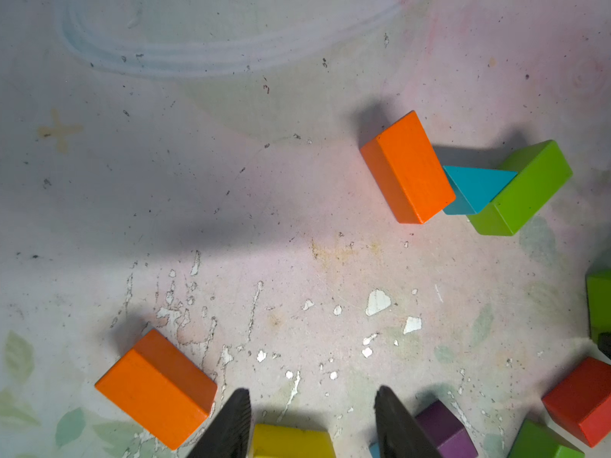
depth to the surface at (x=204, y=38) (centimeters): 16.7
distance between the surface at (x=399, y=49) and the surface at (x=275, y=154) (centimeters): 11.1
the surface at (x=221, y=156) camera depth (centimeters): 17.2
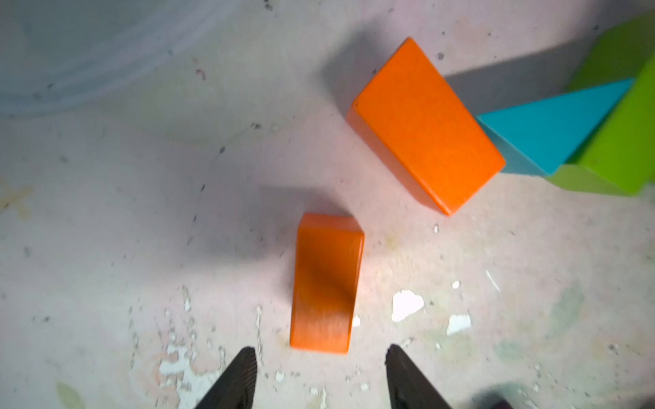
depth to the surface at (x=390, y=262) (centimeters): 13.1
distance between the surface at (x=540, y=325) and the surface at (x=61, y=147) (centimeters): 28.7
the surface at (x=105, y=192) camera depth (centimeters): 12.5
